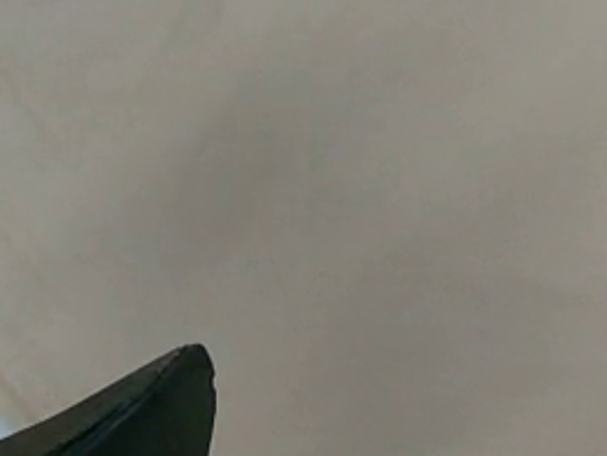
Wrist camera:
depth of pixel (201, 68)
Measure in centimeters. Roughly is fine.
32

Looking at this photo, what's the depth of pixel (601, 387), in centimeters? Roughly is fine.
34

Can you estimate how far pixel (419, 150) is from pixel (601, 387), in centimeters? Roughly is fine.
12

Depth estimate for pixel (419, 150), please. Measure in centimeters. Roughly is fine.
33

